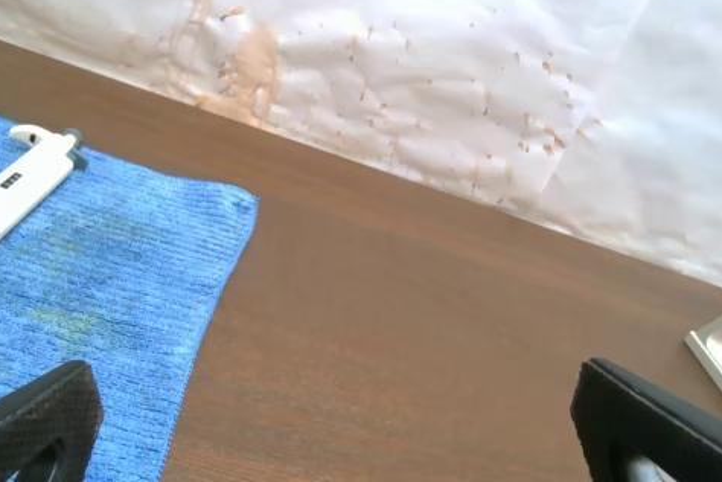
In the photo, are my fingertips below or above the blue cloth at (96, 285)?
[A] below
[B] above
A
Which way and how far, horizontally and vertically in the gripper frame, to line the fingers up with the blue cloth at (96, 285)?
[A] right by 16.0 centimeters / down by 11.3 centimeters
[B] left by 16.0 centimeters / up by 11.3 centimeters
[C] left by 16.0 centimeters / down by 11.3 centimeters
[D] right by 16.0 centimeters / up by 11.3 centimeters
C
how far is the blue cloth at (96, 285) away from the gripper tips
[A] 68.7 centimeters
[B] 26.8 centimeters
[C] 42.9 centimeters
B
